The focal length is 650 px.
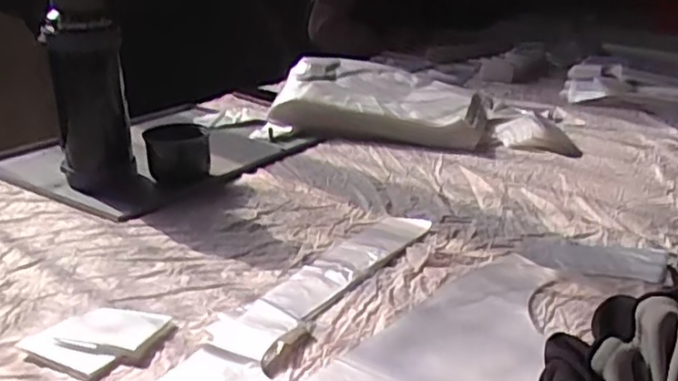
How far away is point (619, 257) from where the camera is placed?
2.350ft

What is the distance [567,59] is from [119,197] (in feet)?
5.593

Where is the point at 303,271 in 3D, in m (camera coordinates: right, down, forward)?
(-0.037, 0.085, 0.685)

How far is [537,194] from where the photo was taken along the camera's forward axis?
906 millimetres

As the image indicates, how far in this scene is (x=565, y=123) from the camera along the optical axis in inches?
48.79

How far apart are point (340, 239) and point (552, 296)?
251 millimetres

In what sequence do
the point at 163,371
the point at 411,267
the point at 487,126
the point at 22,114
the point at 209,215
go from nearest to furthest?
the point at 163,371 → the point at 411,267 → the point at 209,215 → the point at 487,126 → the point at 22,114

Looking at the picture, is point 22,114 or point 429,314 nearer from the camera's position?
point 429,314

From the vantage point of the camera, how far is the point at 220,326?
582mm

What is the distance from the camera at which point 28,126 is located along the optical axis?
1.733 meters

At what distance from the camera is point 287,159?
1015mm

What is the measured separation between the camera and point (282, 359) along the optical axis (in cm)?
54.2

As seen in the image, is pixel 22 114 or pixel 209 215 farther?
pixel 22 114

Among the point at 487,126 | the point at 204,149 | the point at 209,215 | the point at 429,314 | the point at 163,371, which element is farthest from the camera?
the point at 487,126

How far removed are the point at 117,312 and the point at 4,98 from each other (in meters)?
1.310

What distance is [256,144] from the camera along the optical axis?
3.650 feet

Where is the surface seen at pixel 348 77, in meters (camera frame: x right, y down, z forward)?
(0.019, -0.219, 1.256)

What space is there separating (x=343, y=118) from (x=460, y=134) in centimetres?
20.6

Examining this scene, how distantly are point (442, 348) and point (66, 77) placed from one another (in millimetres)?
621

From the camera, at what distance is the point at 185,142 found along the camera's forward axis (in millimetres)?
912

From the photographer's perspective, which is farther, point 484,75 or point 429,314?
point 484,75

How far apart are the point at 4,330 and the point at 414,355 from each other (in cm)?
36.5

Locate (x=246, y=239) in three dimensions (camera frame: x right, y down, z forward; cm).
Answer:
(-10.9, 5.8, 77.5)
